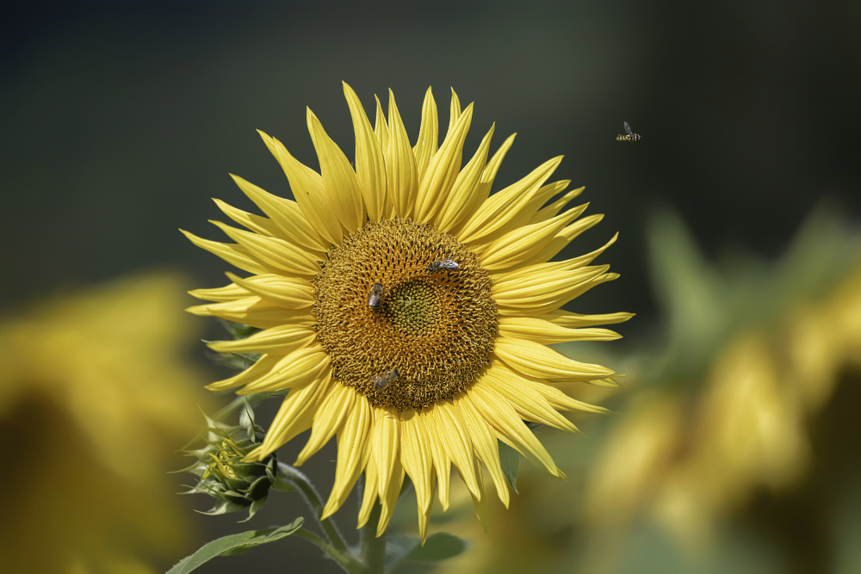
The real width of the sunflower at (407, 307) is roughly 18 cm.
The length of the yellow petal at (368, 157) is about 6 cm.
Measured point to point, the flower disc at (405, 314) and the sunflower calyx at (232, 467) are 9 cm apart.
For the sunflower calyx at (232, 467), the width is 4 cm.
